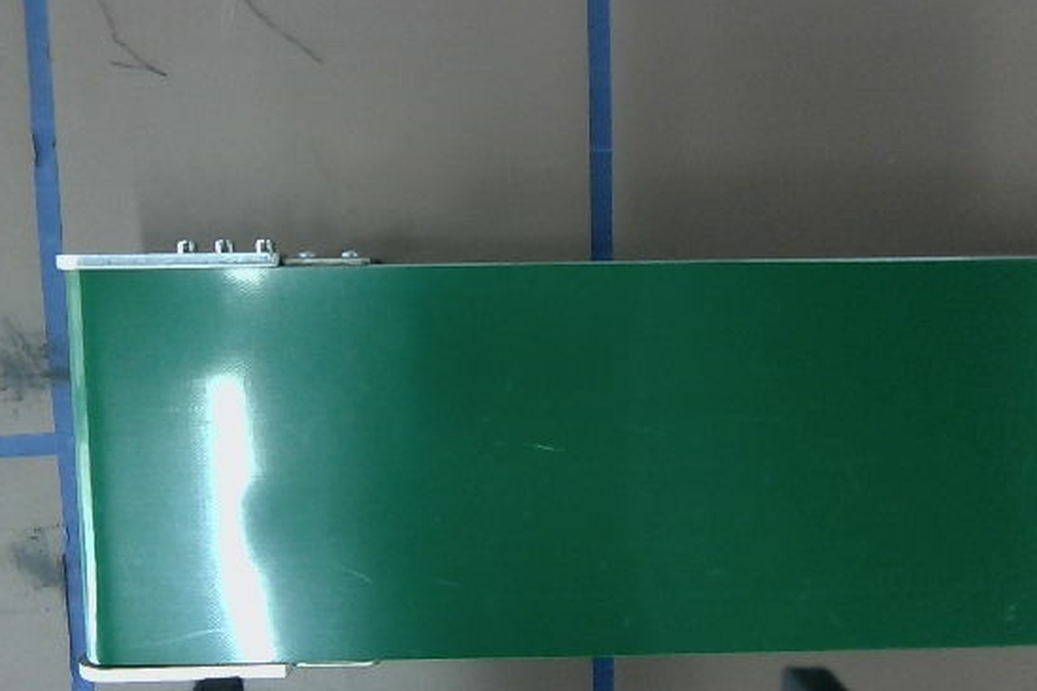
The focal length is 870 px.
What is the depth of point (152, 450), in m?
0.326
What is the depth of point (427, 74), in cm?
38.2
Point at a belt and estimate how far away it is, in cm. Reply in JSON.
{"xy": [584, 471], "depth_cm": 33.2}
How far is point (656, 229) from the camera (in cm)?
39.1
